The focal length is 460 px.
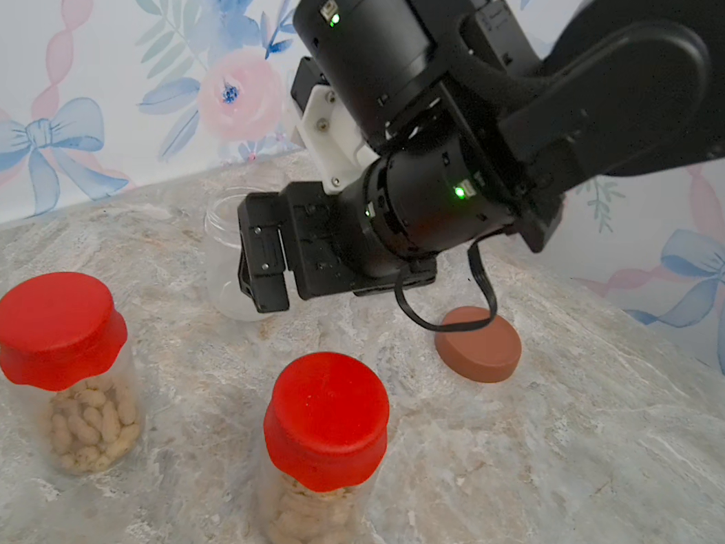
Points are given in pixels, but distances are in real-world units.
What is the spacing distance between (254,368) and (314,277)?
178 millimetres

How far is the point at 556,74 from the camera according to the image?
0.556 ft

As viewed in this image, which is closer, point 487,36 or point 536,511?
point 487,36

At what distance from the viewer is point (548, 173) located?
0.589 ft

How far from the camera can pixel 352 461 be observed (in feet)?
0.770

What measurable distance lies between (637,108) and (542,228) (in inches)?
2.40

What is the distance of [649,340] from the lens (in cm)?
54.1

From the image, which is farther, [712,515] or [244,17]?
[244,17]

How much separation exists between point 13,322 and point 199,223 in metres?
0.325

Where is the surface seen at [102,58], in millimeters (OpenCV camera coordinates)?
(-299, -228, 523)

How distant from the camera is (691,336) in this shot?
0.578 metres

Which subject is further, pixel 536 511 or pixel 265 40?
pixel 265 40

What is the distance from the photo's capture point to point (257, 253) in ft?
0.879

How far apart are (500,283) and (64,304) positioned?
461 millimetres

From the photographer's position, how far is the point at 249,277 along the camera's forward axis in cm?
27.3

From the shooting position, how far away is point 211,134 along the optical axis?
667mm

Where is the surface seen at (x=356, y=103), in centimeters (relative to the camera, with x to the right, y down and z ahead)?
(-0.4, -6.6, 20.4)
